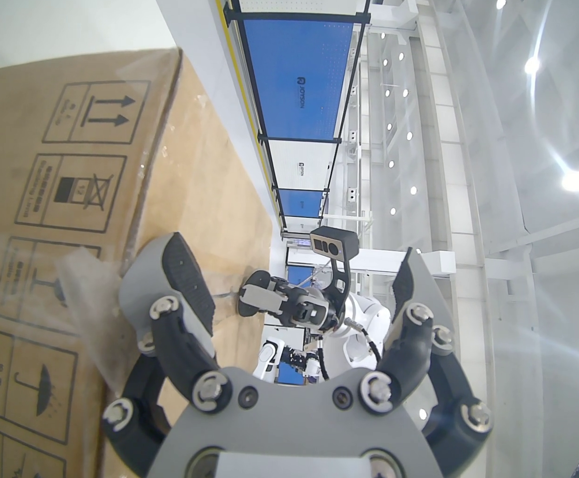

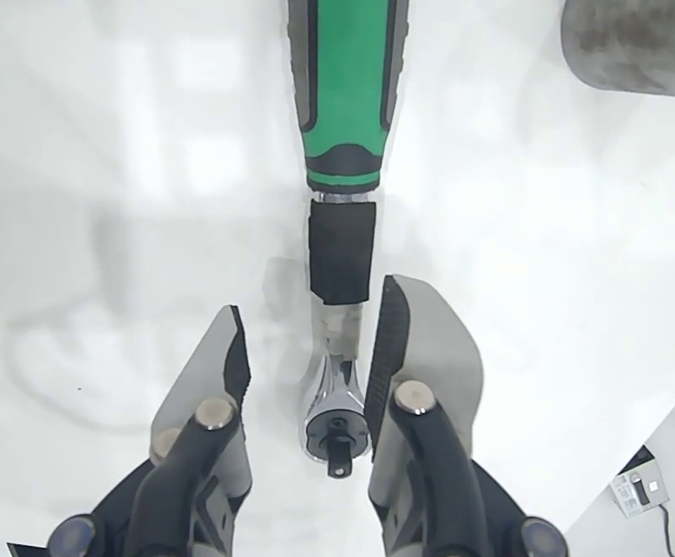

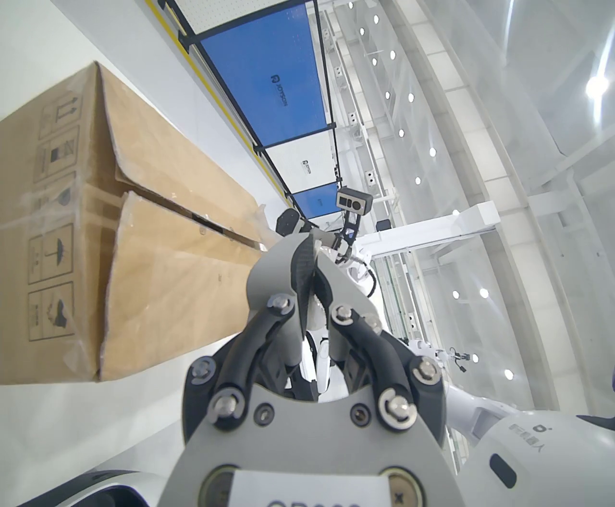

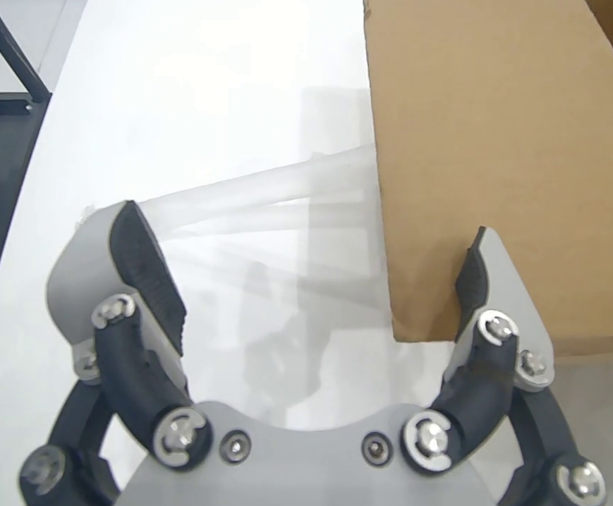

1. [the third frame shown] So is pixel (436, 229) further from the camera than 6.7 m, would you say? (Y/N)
N.
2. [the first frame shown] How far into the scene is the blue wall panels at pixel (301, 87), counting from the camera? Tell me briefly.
That's 2.32 m.
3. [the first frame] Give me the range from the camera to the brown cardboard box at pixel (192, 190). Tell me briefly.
Around 0.13 m.
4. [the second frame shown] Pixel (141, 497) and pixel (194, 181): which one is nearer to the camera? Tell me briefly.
Pixel (141, 497), it seems.
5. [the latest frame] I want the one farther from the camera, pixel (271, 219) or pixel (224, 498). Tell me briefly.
Pixel (271, 219) is deeper.
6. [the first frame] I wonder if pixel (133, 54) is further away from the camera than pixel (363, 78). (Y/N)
N.
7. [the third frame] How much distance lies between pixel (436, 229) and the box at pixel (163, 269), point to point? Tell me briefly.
I get 5.70 m.
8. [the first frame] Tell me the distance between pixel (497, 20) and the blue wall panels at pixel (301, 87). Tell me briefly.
They're about 4.74 m apart.
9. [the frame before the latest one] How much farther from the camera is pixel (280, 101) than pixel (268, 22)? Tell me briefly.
By about 0.72 m.
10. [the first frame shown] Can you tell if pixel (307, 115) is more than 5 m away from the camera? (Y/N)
N.
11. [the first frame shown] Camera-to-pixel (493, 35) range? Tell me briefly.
3.67 m, roughly.
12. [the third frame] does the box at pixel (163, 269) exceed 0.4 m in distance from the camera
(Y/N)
N.
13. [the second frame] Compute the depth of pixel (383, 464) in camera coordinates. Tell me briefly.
I'd say 0.09 m.
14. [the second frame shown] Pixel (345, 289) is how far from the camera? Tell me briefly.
Roughly 0.13 m from the viewpoint.
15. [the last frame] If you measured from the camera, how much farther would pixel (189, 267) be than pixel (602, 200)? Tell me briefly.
Around 0.11 m deeper.
